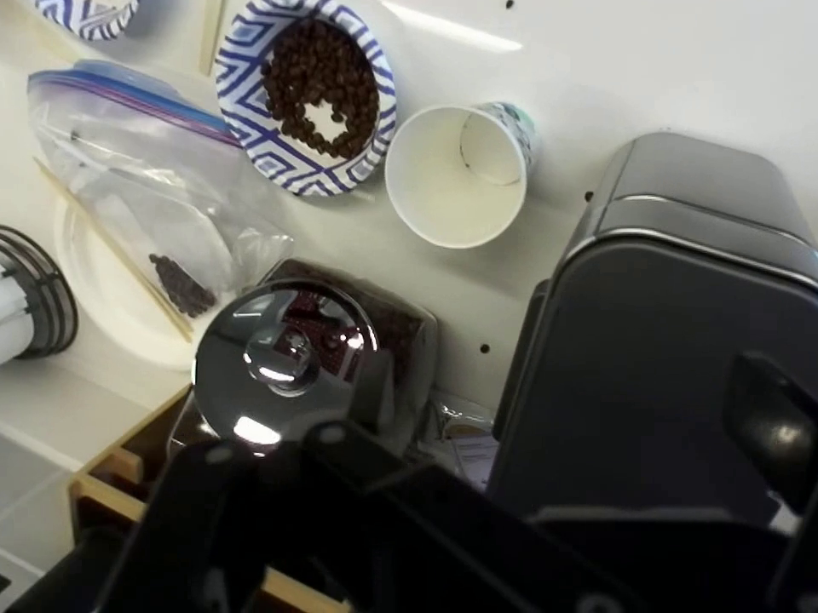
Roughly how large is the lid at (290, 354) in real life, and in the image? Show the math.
Physical size ≈ 12.6 cm
Opposite edges: (195, 397), (368, 319)
Size in pixels = √((368 - 195)² + (397 - 319)²) = 190 px
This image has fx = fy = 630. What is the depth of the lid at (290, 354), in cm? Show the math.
Distance = focal length × physical size / size in pixels = 630 × 12.6 / 190 = 41.8 cm
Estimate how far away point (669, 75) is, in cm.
41.4
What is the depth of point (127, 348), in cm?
69.6
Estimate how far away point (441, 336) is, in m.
0.567
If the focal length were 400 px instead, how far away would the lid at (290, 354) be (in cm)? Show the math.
Distance = focal length × physical size / size in pixels = 400 × 12.6 / 190 = 26.5 cm
